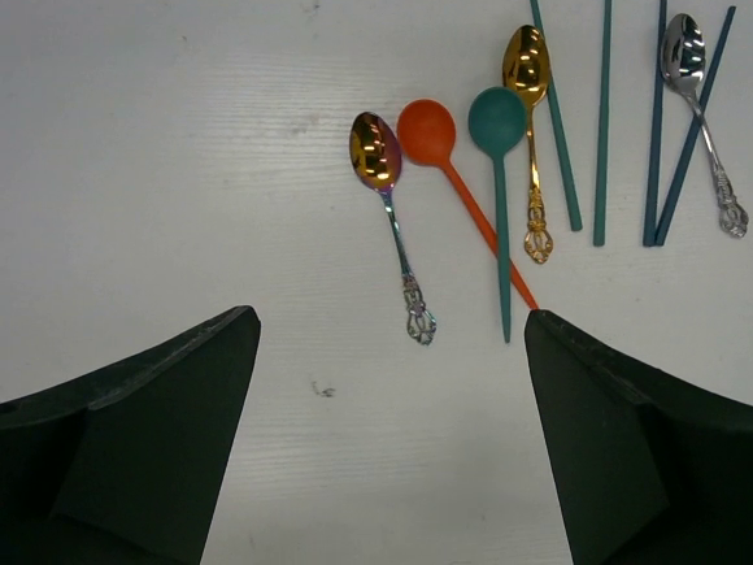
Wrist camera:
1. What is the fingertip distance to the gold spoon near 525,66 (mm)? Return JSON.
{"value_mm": 259}
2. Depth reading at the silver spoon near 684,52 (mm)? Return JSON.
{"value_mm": 350}
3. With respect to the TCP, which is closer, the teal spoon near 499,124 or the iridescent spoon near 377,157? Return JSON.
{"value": "iridescent spoon"}
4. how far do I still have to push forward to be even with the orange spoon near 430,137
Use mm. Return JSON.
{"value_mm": 202}
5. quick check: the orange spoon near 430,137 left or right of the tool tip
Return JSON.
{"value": "right"}
